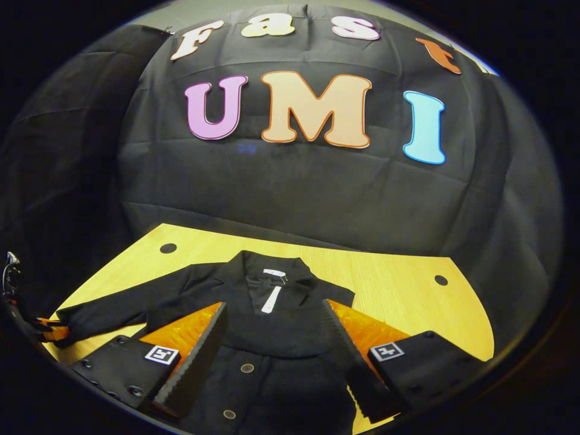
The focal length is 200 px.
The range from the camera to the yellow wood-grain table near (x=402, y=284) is 44.7 centimetres.
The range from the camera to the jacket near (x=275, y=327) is 30.0 centimetres.
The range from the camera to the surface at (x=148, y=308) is 26.4 centimetres.
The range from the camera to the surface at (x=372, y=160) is 59.9 centimetres.
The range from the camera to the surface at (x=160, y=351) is 5.4 centimetres.
